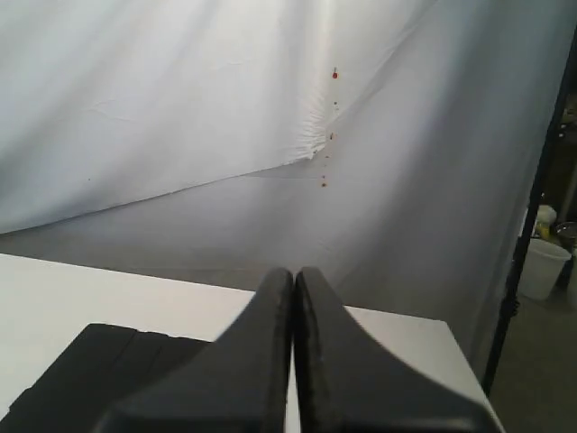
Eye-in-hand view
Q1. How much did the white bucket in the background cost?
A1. The photo can't show what the bucket cost, so I can't tell.

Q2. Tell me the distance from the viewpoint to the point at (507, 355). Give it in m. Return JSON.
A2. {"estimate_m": 2.092}

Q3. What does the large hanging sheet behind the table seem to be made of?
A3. Plastic or fabric sheeting

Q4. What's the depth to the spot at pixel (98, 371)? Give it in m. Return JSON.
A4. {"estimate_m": 0.490}

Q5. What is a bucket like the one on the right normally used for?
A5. It is normally used for holding or carrying things such as liquids or loose items.

